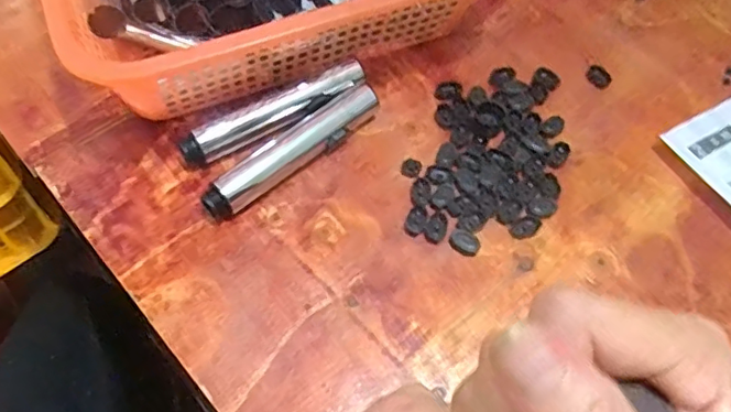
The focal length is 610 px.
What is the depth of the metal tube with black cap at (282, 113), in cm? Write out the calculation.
Opposite edges: (181, 154), (364, 72)
Physical size ≈ 15.2 cm
Size in pixels = √((364 - 181)² + (154 - 72)²) = 201 px
Distance from the camera = focal length · physical size / size in pixels = 610 · 15.2 / 201 = 46.1 cm
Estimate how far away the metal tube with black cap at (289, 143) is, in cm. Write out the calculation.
Opposite edges: (205, 209), (376, 94)
Physical size ≈ 15.2 cm
Size in pixels = √((376 - 205)² + (209 - 94)²) = 206 px
Distance from the camera = focal length · physical size / size in pixels = 610 · 15.2 / 206 = 45.0 cm
